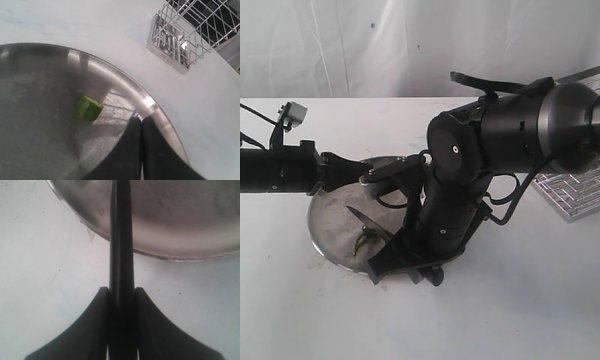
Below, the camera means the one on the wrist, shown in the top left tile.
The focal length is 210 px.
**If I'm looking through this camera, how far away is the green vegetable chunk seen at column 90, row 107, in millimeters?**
224mm.

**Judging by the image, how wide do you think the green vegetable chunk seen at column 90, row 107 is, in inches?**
1.0in.

